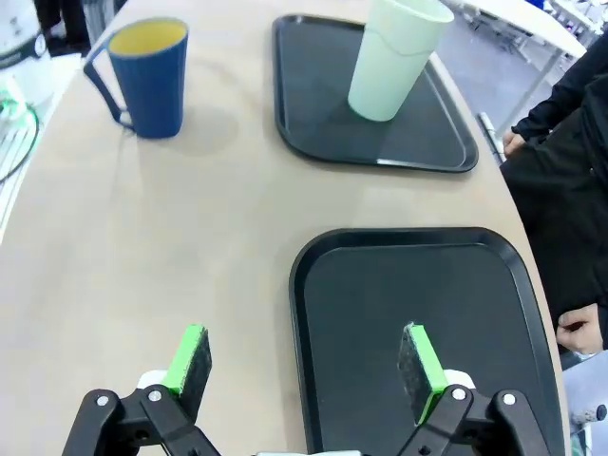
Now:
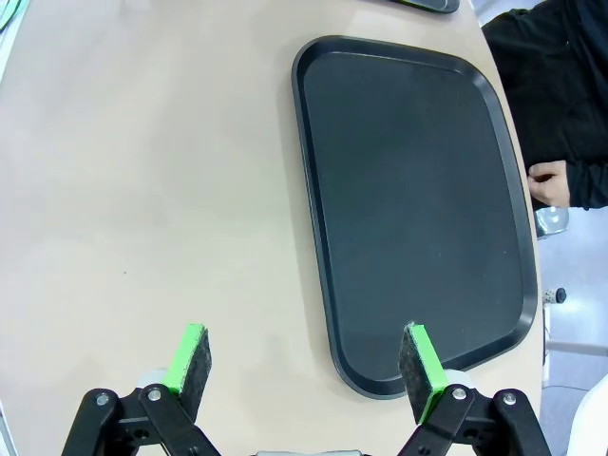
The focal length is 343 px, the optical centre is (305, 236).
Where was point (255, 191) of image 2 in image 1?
[250, 420]
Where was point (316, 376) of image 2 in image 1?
out of view
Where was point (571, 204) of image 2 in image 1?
[603, 349]
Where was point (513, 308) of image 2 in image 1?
out of view
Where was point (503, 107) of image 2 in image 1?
[530, 270]
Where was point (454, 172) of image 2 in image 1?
[475, 368]
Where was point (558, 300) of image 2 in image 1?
[598, 417]
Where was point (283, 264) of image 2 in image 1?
out of view
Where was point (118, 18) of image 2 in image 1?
[109, 204]
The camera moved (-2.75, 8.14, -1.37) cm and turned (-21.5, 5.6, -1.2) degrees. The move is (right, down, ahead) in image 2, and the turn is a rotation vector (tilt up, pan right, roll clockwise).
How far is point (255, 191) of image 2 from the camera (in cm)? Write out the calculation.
Same point in image 1: (250, 420)
Lens distortion: too large to triangulate
Depth by eye ~ 27.7 cm
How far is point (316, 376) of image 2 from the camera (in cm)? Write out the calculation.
Same point in image 1: out of view, so can't triangulate
Depth by eye ~ 27.1 cm
